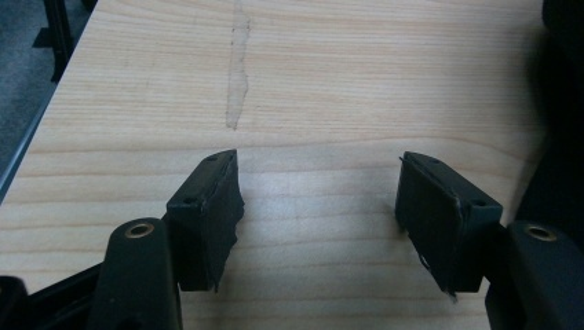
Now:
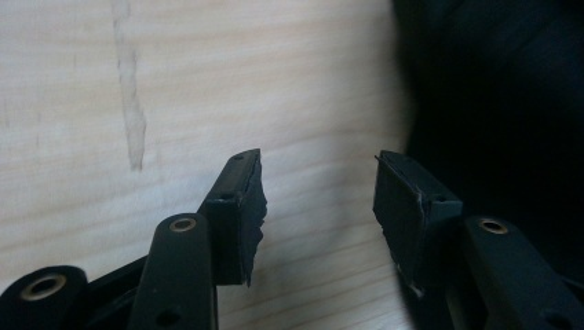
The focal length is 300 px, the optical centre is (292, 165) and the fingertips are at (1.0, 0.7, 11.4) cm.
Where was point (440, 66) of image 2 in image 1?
out of view
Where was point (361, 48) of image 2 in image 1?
[491, 55]
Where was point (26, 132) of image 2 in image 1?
[138, 76]
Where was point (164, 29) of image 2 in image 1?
[282, 5]
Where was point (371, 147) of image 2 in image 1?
[486, 161]
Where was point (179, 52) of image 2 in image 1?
[293, 29]
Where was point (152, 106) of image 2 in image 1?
[256, 73]
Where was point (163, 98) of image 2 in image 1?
[269, 67]
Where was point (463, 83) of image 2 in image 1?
out of view
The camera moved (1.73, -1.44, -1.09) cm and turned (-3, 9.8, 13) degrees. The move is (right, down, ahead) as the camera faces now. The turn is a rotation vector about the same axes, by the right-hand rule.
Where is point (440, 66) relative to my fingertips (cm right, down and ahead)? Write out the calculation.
Match in image 1: out of view, so can't triangulate
Estimated depth ~ 13.1 cm
Right of the camera = (x - centre x) * depth / focal length = (440 - 292) * 13.1 / 300 = 6.5 cm
Down from the camera = (y - centre y) * depth / focal length = (66 - 165) * 13.1 / 300 = -4.3 cm
From the fingertips = (right, down, depth) - fingertips = (6.5, -4.3, 13.1) - (1.0, 0.7, 11.4) = (5.5, -5.0, 1.7) cm
Between the fingers? no
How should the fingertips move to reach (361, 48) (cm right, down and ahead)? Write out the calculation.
Match in image 1: (491, 55)
Lens distortion: small
Without the rotation = (491, 55) rotated by (3, -9.8, -13) degrees = (399, 13)
Disparity in x = 399 - 361 = 38 px
Pixels from centre = 399 - 292 = 107 px
Depth = (focal length * move right - pixels from centre * move ahead) / disparity = (300 * 1.73 - 107 * (-1.09)) / 38 = (519 - (-116.63)) / 38 = 635.63 / 38 = 16.7 cm
Right of the camera = (x - centre x) * depth / focal length = (361 - 292) * 16.7 / 300 = 3.8 cm
Down from the camera = (y - centre y) * depth / focal length = (48 - 165) * 16.7 / 300 = -6.5 cm
From the fingertips = (right, down, depth) - fingertips = (3.8, -6.5, 16.7) - (1.0, 0.7, 11.4) = (2.8, -7.2, 5.3) cm
Between the fingers? no
